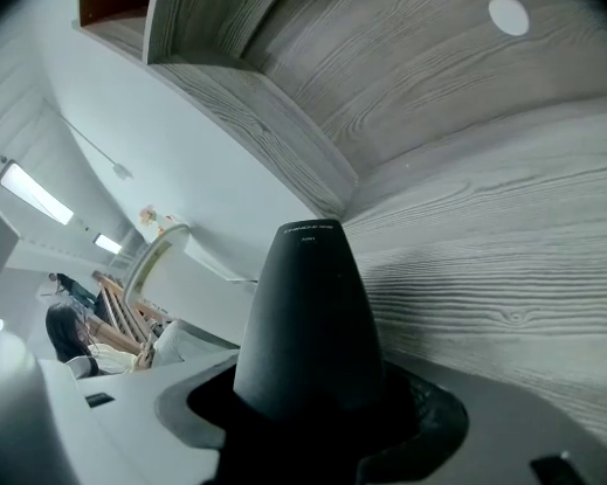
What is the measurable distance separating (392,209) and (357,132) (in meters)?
0.154

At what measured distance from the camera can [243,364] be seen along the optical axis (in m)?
0.070

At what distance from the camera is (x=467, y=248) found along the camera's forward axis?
0.094 m

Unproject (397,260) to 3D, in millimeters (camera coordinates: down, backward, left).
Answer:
(13, -135, -78)

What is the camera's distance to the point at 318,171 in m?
0.245

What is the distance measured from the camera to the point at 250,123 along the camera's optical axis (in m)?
0.197

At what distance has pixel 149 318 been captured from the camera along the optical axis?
2521 millimetres

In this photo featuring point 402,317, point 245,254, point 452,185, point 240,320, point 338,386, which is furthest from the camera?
point 245,254

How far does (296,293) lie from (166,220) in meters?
1.273

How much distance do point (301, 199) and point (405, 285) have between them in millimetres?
162

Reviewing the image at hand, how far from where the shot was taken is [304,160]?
0.233 m

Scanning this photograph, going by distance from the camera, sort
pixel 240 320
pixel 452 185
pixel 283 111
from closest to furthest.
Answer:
pixel 452 185 < pixel 283 111 < pixel 240 320

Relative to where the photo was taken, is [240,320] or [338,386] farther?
[240,320]

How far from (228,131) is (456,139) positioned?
28.0 centimetres

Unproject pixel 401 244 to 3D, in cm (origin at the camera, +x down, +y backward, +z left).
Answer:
(0.1, -14.1, -8.5)

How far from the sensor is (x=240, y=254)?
1086mm

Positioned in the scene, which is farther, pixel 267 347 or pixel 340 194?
pixel 340 194

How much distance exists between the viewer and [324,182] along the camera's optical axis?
0.812 ft

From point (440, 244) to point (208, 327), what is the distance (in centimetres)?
93.2

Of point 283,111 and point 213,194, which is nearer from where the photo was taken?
point 283,111

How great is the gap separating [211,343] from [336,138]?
985mm

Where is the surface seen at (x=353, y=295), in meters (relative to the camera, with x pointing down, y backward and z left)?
(0.028, -0.089, -0.027)

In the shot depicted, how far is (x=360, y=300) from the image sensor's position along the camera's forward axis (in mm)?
88
